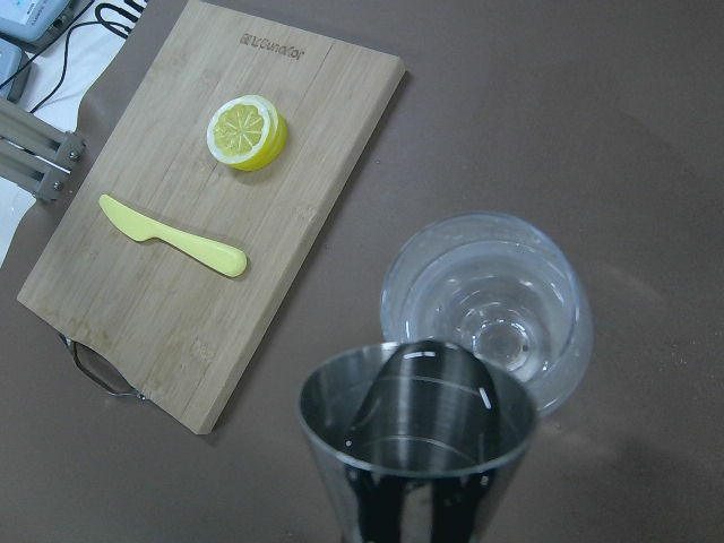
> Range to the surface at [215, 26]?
About 486 mm.
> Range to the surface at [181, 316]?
About 420 mm.
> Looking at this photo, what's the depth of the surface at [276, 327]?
About 408 mm.
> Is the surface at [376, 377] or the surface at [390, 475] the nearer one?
The surface at [390, 475].
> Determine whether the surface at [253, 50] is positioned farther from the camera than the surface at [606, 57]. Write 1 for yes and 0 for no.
1
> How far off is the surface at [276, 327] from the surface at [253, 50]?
About 247 mm.
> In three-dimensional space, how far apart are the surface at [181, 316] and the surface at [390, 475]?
About 309 mm.
